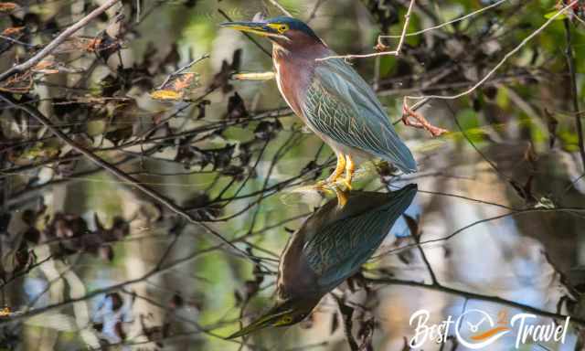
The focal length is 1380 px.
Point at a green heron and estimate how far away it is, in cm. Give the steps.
Pixel: (329, 97)
Edges: (263, 20), (404, 172)
Size in pixels = sqrt((404 - 263)^2 + (172 - 20)^2) = 207 px
True size ≈ 29.5 cm
Distance from the camera = focal length * true size / size in pixels = 1380 * 29.5 / 207 = 196.7 cm
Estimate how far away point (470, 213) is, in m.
1.906
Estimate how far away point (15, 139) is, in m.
2.182
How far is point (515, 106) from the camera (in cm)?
246.7
